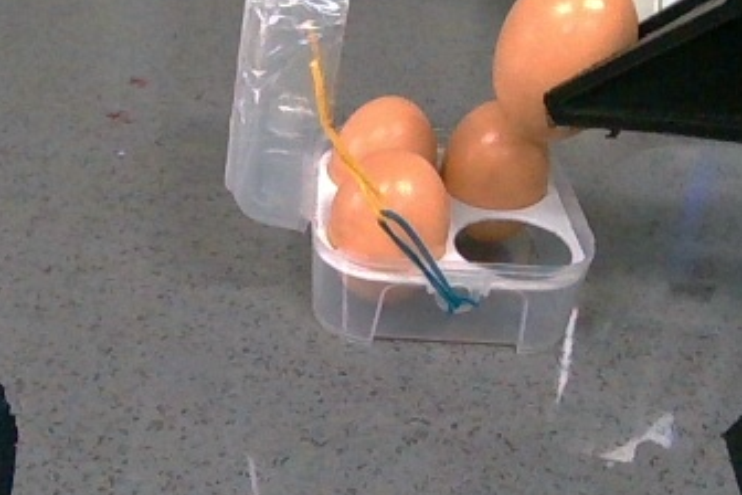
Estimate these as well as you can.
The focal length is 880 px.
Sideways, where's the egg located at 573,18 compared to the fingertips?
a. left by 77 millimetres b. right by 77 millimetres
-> b
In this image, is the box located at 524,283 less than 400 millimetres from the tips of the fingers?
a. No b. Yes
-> b
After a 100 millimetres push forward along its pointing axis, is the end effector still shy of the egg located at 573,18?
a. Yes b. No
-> a
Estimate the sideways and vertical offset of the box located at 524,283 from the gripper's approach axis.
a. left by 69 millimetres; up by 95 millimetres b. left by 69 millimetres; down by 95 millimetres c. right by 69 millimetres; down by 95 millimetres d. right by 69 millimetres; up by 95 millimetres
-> c
